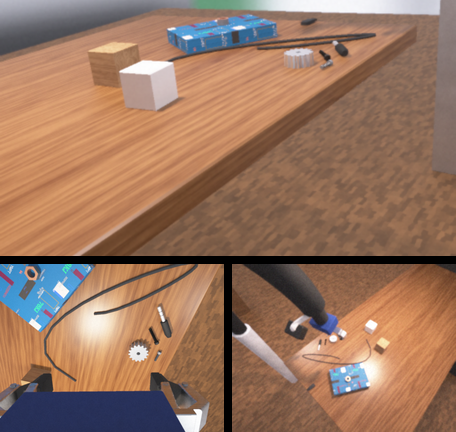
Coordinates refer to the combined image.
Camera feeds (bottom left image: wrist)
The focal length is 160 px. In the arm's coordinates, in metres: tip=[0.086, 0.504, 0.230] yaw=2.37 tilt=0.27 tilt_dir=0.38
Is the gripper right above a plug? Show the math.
Plug: pixel (164, 323)
Where the gripper would land: (117, 316)
Error right in the picture ≈ 0.087 m
Error up in the picture ≈ -0.008 m
Picture right, in the arm's axes = (cos(yaw), sin(yaw)) = (cos(2.37), sin(2.37)) = (-0.717, 0.697)
Picture up, in the arm's axes = (-sin(yaw), cos(yaw)) = (-0.697, -0.717)
Move = error right × picture right + error up × picture up = 0.087 × (-0.717, 0.697) + (-0.008) × (-0.697, -0.717) = (-0.057, 0.066) m
Goal = tip + move = (0.086, 0.504) + (-0.057, 0.066) = (0.029, 0.570) m
Distance to move = √((-0.057)² + 0.066²) = 0.087 m
Lined up (within 0.02 m)? 0.087 ≥ 0.02, so no
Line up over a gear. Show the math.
Gear: pixel (138, 351)
Where the gripper would land: (117, 316)
Error right in the picture ≈ 0.045 m
Error up in the picture ≈ -0.065 m
Picture right, in the arm's axes = (cos(yaw), sin(yaw)) = (cos(2.37), sin(2.37)) = (-0.717, 0.697)
Picture up, in the arm's axes = (-sin(yaw), cos(yaw)) = (-0.697, -0.717)
Move = error right × picture right + error up × picture up = 0.045 × (-0.717, 0.697) + (-0.065) × (-0.697, -0.717) = (0.013, 0.078) m
Goal = tip + move = (0.086, 0.504) + (0.013, 0.078) = (0.099, 0.582) m
Distance to move = √(0.013² + 0.078²) = 0.079 m
Lined up before moving (within 0.02 m)? 0.079 ≥ 0.02, so no
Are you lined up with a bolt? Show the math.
Bolt: pixel (154, 336)
Where the gripper would land: (117, 316)
Error right in the picture ≈ 0.072 m
Error up in the picture ≈ -0.036 m
Picture right, in the arm's axes = (cos(yaw), sin(yaw)) = (cos(2.37), sin(2.37)) = (-0.717, 0.697)
Picture up, in the arm's axes = (-sin(yaw), cos(yaw)) = (-0.697, -0.717)
Move = error right × picture right + error up × picture up = 0.072 × (-0.717, 0.697) + (-0.036) × (-0.697, -0.717) = (-0.027, 0.076) m
Goal = tip + move = (0.086, 0.504) + (-0.027, 0.076) = (0.059, 0.580) m
Distance to move = √((-0.027)² + 0.076²) = 0.081 m
Lined up (within 0.02 m)? 0.081 ≥ 0.02, so no
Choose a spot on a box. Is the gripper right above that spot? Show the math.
Box: pixel (41, 291)
Where the gripper would land: (117, 316)
Error right in the picture ≈ -0.126 m
Error up in the picture ≈ 0.048 m
Picture right, in the arm's axes = (cos(yaw), sin(yaw)) = (cos(2.37), sin(2.37)) = (-0.717, 0.697)
Picture up, in the arm's axes = (-sin(yaw), cos(yaw)) = (-0.697, -0.717)
Move = error right × picture right + error up × picture up = -0.126 × (-0.717, 0.697) + 0.048 × (-0.697, -0.717) = (0.057, -0.122) m
Goal = tip + move = (0.086, 0.504) + (0.057, -0.122) = (0.143, 0.382) m
Distance to move = √(0.057² + (-0.122)²) = 0.135 m
Lined up (within 0.02 m)? 0.135 ≥ 0.02, so no
